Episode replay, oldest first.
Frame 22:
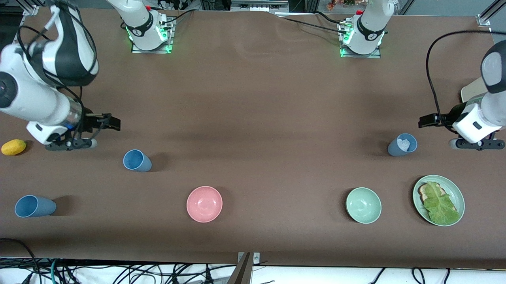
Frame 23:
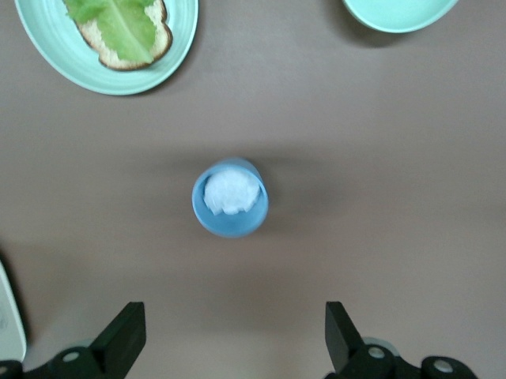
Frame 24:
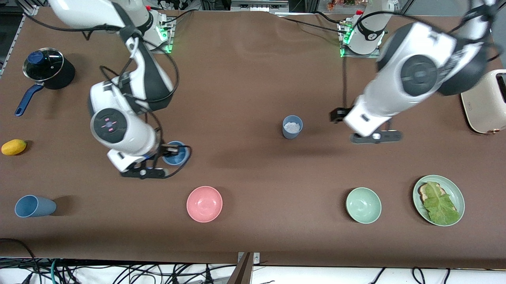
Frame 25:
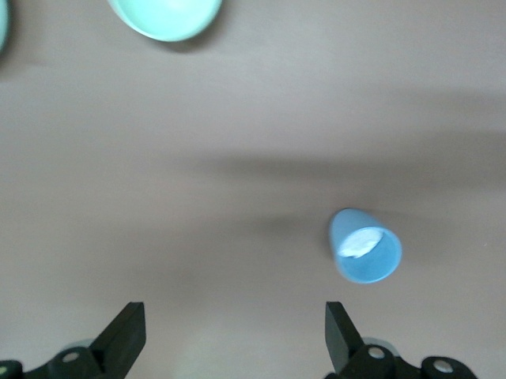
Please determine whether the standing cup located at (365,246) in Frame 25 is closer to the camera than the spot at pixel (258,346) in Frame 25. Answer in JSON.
{"answer": true}
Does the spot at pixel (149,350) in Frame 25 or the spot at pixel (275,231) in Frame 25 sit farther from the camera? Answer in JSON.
{"answer": "spot at pixel (149,350) in Frame 25"}
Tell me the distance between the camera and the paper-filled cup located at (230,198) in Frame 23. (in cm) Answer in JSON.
{"answer_cm": 36.9}
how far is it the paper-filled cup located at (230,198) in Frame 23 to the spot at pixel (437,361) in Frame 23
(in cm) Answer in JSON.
{"answer_cm": 28.9}
